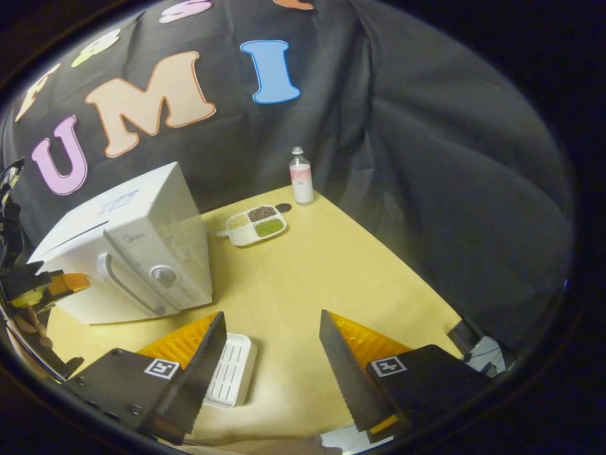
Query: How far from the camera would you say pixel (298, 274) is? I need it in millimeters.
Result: 398
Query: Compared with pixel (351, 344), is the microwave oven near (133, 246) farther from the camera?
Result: yes
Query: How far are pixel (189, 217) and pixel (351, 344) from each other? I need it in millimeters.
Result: 411
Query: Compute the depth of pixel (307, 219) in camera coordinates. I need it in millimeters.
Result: 548
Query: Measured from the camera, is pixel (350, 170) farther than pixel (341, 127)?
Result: yes
